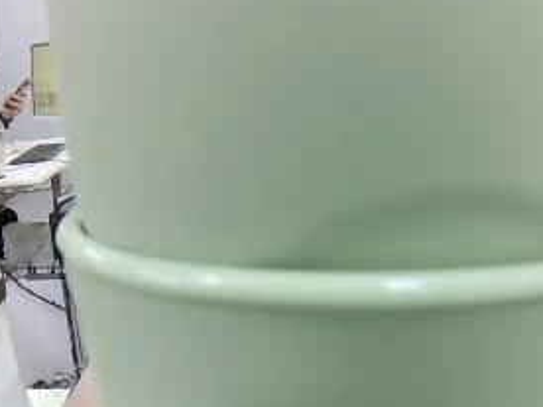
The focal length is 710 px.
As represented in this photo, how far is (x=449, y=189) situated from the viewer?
0.054 metres

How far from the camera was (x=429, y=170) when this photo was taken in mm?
53

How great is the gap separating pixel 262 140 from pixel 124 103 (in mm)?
14

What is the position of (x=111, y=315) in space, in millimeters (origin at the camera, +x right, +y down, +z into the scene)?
(-16, 10, 66)

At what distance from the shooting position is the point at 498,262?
0.179ft

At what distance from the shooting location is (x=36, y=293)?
2.498 metres

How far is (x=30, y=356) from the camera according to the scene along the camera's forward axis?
2.524 m

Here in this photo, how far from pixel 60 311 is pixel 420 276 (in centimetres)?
261.6

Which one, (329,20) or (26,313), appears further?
(26,313)

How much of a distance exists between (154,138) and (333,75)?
1.6 centimetres

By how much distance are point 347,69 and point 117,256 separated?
2.8 cm

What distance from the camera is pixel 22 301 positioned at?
2496 mm

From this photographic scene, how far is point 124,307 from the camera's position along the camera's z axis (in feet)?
0.211

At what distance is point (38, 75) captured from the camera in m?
3.351

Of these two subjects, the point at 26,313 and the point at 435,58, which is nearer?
the point at 435,58

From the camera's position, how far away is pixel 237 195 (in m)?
0.057

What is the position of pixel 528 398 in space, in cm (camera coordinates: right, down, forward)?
(2.2, 1.6, 5.6)

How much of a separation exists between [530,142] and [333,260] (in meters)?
0.018

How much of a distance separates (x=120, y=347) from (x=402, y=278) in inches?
1.15

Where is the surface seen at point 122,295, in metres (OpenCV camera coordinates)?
(-0.014, 0.008, 0.064)
